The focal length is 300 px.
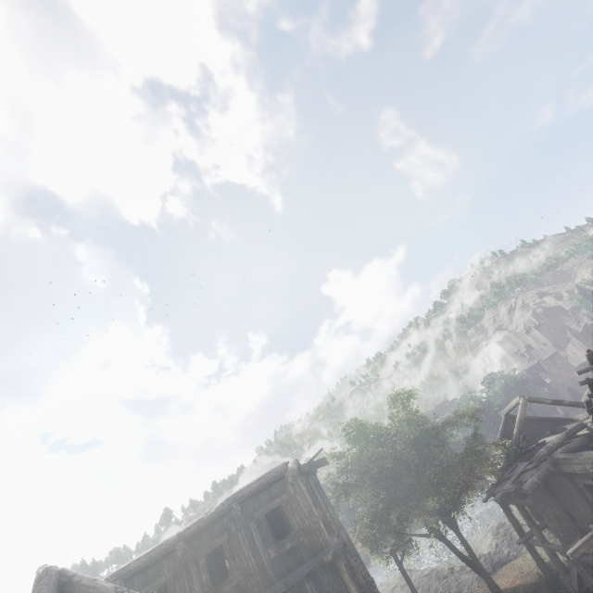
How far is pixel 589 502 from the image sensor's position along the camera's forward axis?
14812mm

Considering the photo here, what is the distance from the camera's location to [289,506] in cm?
1047

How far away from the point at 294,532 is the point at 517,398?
2148 centimetres

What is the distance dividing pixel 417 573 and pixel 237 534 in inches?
1006

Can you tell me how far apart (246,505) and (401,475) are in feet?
45.1

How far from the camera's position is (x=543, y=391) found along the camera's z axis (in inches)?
2461

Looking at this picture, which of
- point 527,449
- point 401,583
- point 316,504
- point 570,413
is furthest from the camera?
point 570,413

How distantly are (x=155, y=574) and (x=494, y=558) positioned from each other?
1045 inches

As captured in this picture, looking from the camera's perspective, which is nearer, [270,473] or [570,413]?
[270,473]

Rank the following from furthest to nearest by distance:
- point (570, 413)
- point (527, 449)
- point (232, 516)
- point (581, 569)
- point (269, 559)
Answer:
1. point (570, 413)
2. point (527, 449)
3. point (581, 569)
4. point (232, 516)
5. point (269, 559)

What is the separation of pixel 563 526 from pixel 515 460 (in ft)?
12.5

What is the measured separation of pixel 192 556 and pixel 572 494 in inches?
752

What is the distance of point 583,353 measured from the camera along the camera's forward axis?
204 feet

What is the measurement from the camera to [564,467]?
1545 cm

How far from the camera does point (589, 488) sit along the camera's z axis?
48.2 ft

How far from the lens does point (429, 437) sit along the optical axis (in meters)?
20.3

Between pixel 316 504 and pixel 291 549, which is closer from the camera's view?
pixel 291 549

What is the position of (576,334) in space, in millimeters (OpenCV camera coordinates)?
(57871, 7939, 61219)

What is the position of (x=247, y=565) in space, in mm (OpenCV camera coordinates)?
(-1614, 8929, 9836)

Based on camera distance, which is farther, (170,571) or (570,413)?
(570,413)

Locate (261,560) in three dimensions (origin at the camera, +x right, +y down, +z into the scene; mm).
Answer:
(-1154, 8759, 9852)

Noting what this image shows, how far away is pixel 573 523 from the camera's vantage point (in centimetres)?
1630

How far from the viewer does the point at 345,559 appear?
422 inches
